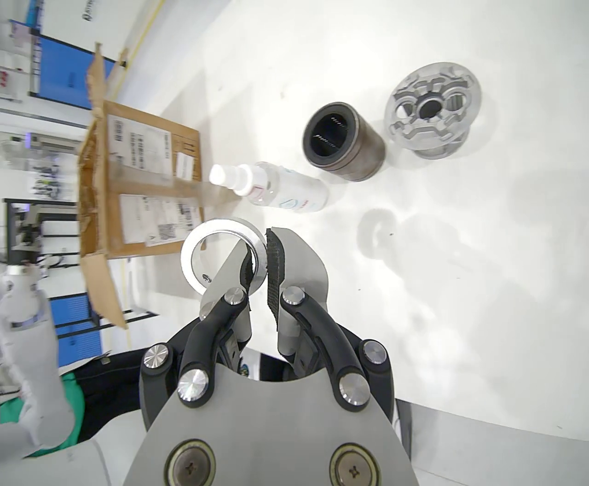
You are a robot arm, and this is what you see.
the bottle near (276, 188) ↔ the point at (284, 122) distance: 0.157 meters
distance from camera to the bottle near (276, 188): 0.189 meters
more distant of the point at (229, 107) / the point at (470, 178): the point at (229, 107)
